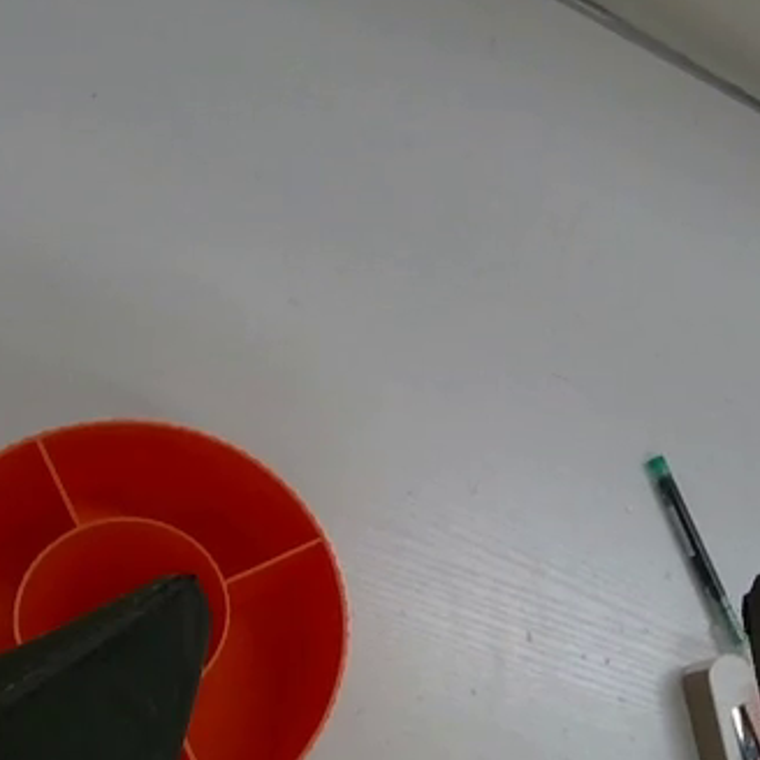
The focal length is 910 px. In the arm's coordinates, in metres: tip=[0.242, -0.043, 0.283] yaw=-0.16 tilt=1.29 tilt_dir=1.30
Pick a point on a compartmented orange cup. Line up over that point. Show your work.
Compartmented orange cup: at (3, 541)
Where the gripper would land: (305, 733)
Error right in the image ~ -0.110 m
Error up in the image ~ 0.068 m
Image right, in the arm's axes = (cos(yaw), sin(yaw)) = (cos(-0.16), sin(-0.16)) = (0.987, -0.159)
Image up, in the arm's axes = (-sin(yaw), cos(yaw)) = (0.159, 0.987)
Move = error right * image right + error up * image up = -0.110 * (0.987, -0.159) + 0.068 * (0.159, 0.987) = (-0.098, 0.085) m
Target = tip + move = (0.242, -0.043) + (-0.098, 0.085) = (0.144, 0.042) m
Length of the move = sqrt((-0.098)**2 + 0.085**2) = 0.130 m
Lined up before moving (within 0.02 m)? 0.130 >= 0.02, so no
